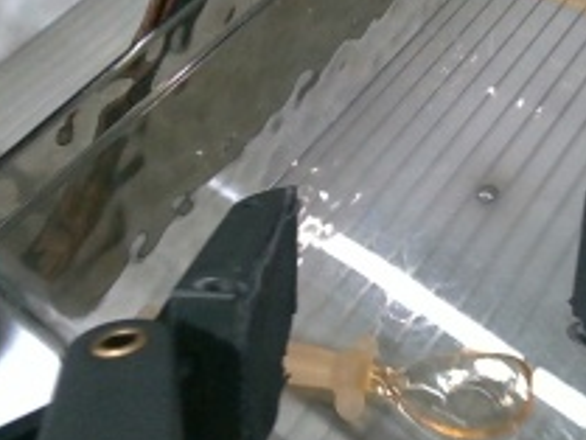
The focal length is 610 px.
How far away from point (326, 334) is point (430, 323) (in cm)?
3.6

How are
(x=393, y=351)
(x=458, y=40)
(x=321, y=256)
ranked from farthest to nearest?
1. (x=458, y=40)
2. (x=321, y=256)
3. (x=393, y=351)

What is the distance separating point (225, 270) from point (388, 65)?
214 mm

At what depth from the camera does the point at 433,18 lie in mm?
280

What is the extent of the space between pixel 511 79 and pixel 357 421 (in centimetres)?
15.5

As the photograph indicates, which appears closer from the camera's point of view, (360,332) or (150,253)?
(360,332)

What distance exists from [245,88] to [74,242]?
0.074 meters

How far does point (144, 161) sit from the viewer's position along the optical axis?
201 millimetres

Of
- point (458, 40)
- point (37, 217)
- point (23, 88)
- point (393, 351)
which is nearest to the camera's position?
point (37, 217)

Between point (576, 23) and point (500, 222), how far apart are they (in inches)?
4.41

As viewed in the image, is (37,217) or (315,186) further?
(315,186)

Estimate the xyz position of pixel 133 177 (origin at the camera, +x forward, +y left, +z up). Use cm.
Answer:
(20.3, 5.0, 1.4)

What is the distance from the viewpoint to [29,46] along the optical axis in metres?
0.331

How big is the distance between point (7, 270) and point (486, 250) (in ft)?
0.493

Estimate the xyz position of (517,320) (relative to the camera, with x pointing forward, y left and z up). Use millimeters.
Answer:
(199, -76, -34)

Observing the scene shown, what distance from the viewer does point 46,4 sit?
0.332 meters

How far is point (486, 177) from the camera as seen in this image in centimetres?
22.9

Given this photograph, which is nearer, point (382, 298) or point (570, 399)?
point (570, 399)

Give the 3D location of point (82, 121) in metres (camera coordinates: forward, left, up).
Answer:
(0.193, 0.062, 0.030)

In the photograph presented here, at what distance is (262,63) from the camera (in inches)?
8.30

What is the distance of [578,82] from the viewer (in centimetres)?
24.2

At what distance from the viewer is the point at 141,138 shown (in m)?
0.194

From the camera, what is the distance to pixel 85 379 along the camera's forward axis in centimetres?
6.5
